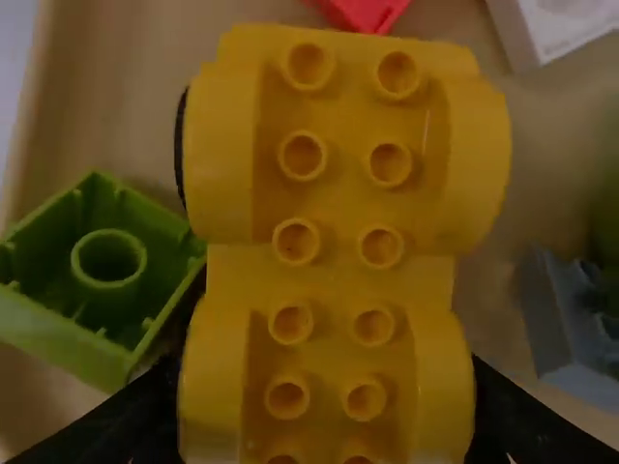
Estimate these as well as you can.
<question>If I wanted my jaws lined up with the green block at pixel (59, 338), how far would I slide sideways?
A) 5.1 cm to the left
B) 5.1 cm to the right</question>
<answer>A) 5.1 cm to the left</answer>
<question>Compute the distance from the fingertips to the yellow block at pixel (338, 208).
A) 3.4 cm
B) 4.8 cm</question>
<answer>B) 4.8 cm</answer>
<question>How far do the fingertips need to slide left or right to match up with the grey block at pixel (566, 328)?
A) 5.3 cm to the right
B) 5.3 cm to the left</question>
<answer>A) 5.3 cm to the right</answer>
<question>In the wrist camera, up or down from the end effector centerline, how far is the grey block at pixel (566, 328)?</question>
<answer>2.0 cm up</answer>
